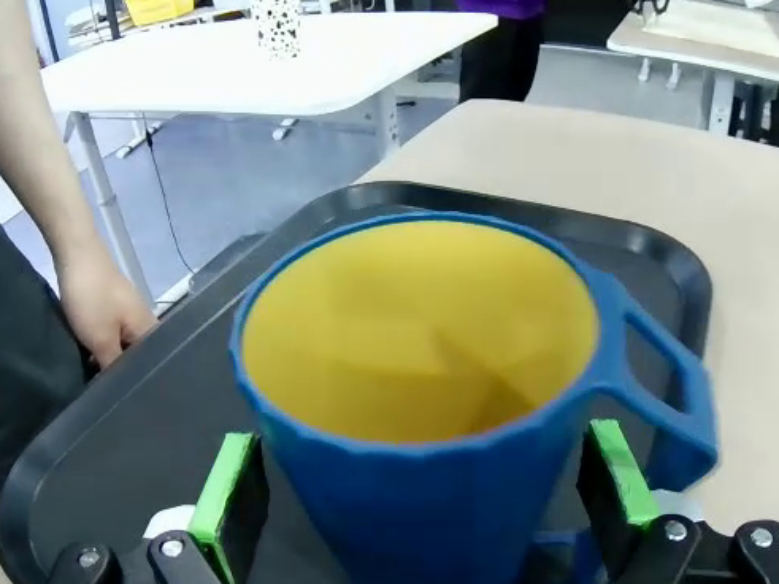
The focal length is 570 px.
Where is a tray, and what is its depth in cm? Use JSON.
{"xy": [129, 454], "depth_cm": 23.5}
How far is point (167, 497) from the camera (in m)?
0.216
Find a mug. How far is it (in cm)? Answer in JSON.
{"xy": [425, 356], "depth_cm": 15.8}
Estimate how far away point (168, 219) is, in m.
2.306
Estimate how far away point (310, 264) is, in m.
0.141
